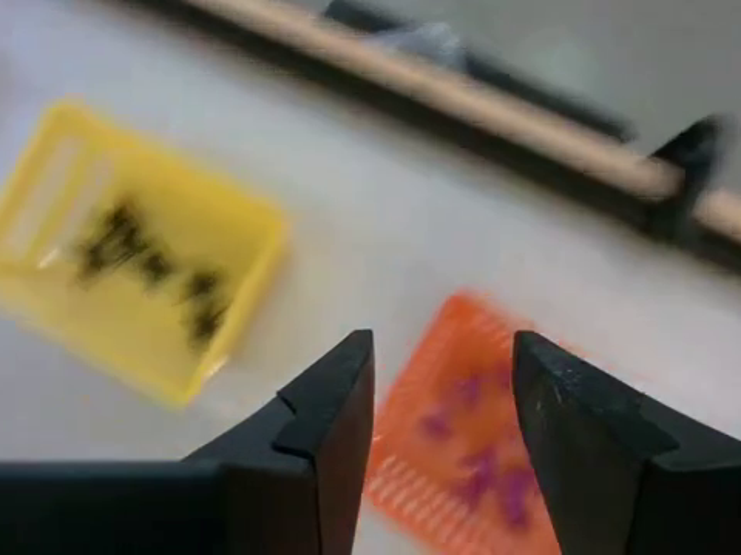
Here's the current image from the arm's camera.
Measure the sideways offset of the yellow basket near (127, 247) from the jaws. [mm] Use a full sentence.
The left/right displacement of the yellow basket near (127, 247) relative to the tool tip is 189 mm left.
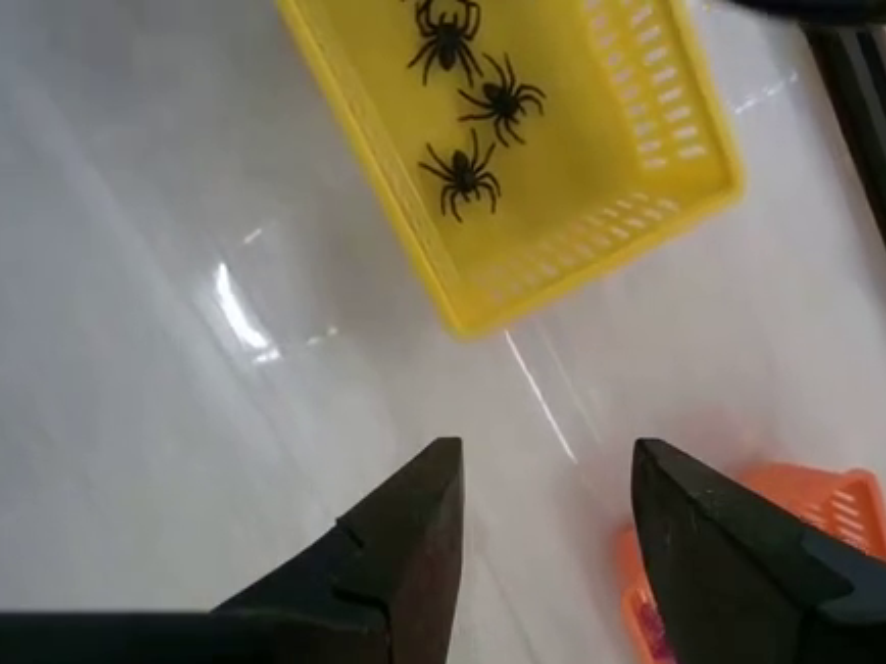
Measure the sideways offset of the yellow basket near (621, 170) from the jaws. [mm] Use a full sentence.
The left/right displacement of the yellow basket near (621, 170) relative to the tool tip is 37 mm right.
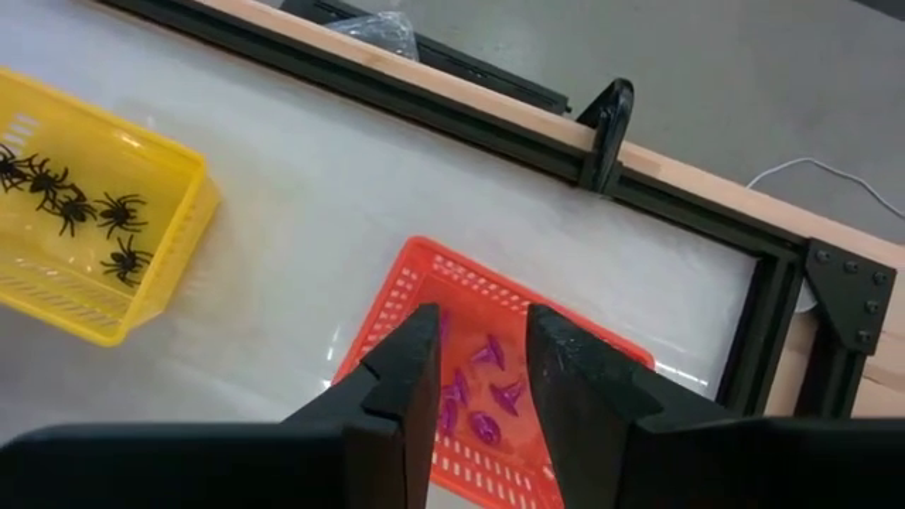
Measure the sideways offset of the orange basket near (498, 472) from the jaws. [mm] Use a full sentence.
The left/right displacement of the orange basket near (498, 472) relative to the tool tip is 19 mm right.
